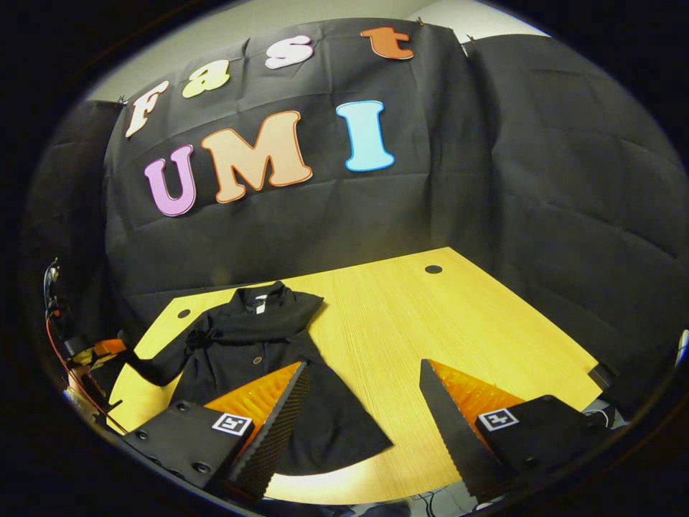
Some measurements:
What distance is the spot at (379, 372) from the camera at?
0.354 m.

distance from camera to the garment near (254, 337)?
0.441 m.

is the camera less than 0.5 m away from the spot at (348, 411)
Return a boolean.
True

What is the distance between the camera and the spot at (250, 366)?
0.381 m.

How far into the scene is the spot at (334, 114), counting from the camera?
0.626 m.

